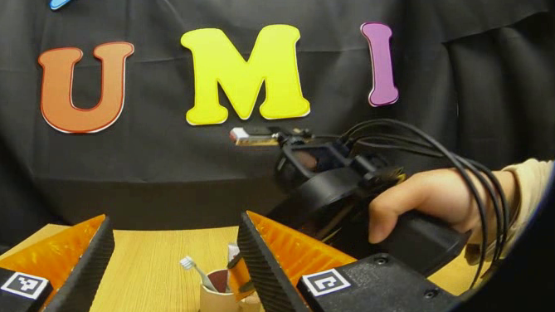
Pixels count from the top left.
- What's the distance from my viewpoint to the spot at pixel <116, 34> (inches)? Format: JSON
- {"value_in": 21.1}
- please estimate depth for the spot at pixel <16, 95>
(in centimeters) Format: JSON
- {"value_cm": 41.1}
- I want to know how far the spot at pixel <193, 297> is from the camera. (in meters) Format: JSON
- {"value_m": 0.385}
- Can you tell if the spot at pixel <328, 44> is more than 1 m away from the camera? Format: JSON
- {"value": false}
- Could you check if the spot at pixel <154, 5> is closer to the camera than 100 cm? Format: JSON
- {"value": true}
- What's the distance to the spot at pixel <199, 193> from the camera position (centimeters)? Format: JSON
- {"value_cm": 65.6}
